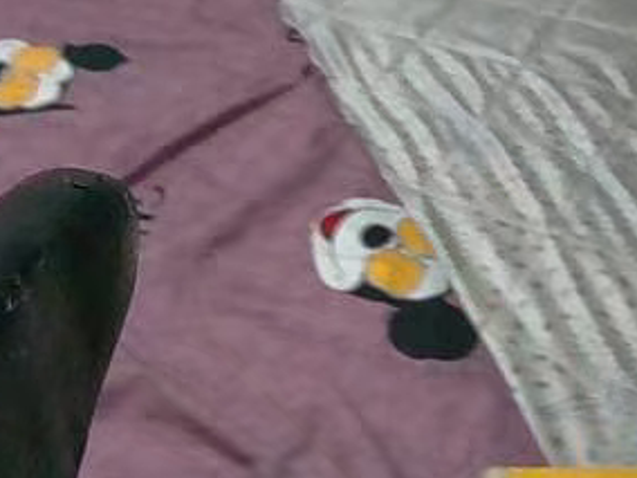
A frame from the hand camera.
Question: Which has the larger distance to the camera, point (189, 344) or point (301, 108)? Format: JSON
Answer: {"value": "point (301, 108)"}

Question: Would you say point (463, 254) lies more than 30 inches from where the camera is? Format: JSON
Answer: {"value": false}

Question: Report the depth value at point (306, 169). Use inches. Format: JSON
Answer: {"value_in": 23.2}

